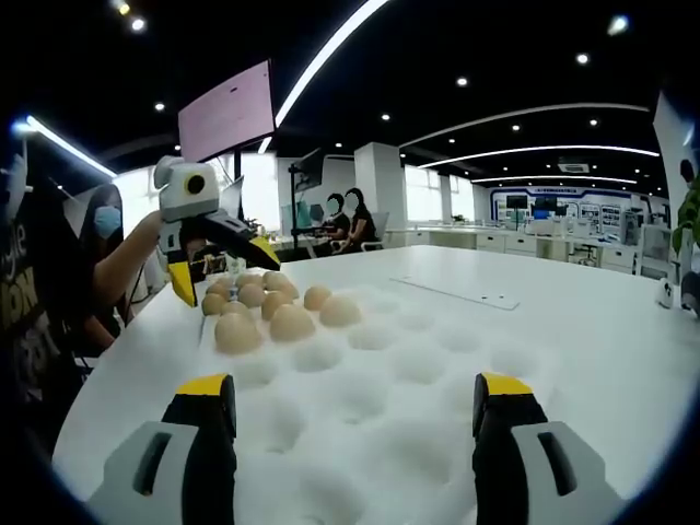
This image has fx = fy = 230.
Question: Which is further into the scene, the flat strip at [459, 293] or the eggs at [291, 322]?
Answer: The flat strip.

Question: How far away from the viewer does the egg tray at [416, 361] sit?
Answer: 155 mm.

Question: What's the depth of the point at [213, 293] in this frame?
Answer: 280 mm.

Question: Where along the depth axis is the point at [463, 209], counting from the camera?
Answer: 6158 mm.

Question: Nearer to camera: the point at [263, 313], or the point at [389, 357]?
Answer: The point at [389, 357].

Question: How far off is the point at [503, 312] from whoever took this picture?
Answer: 281 mm.

